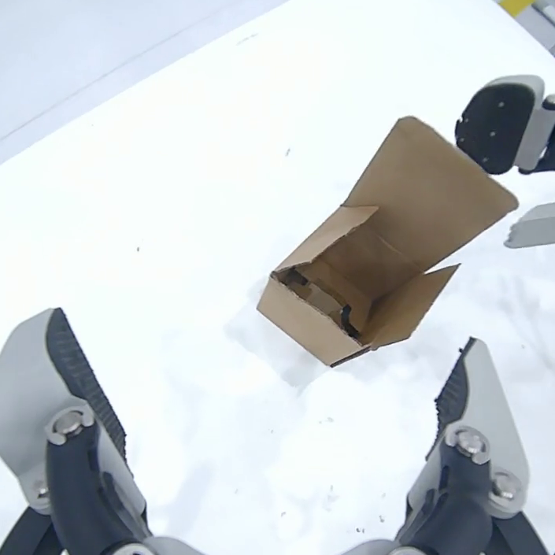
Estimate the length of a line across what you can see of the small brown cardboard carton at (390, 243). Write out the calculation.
True span ~ 17.7 cm
Edges: (304, 347), (465, 155)
Apparent span = sqrt((465 - 304)**2 + (347 - 155)**2) = 251 px
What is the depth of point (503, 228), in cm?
40.4
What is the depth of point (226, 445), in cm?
29.9
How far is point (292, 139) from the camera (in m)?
0.380
